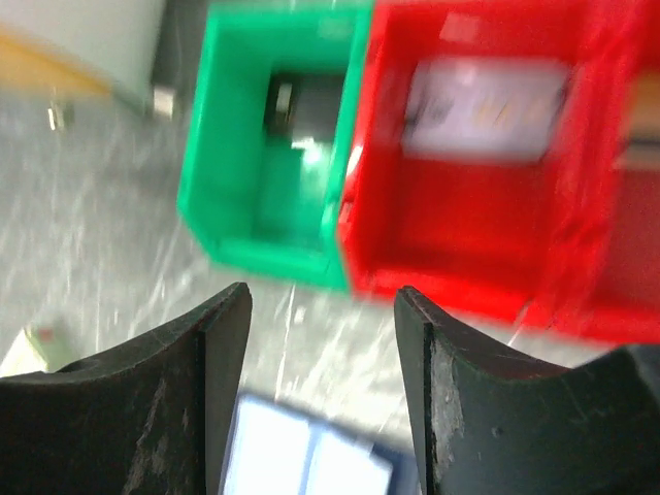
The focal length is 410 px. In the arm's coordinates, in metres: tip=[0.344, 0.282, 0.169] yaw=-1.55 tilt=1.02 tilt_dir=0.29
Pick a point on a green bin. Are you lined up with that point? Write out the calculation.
Green bin: at (260, 193)
Where the gripper would land if lowered vertically: (420, 284)
Offset right in the image ≈ -0.133 m
Offset up in the image ≈ 0.076 m
Image right, in the arm's axes = (cos(yaw), sin(yaw)) = (cos(-1.55), sin(-1.55)) = (0.021, -1.000)
Image up, in the arm's axes = (-sin(yaw), cos(yaw)) = (1.000, 0.021)
Move = offset right × image right + offset up × image up = -0.133 × (0.021, -1.000) + 0.076 × (1.000, 0.021) = (0.073, 0.135) m
New position = tip + move = (0.344, 0.282) + (0.073, 0.135) = (0.417, 0.417) m
Distance to move = √(0.073² + 0.135²) = 0.153 m
Lined up (within 0.02 m)? 0.153 ≥ 0.02, so no
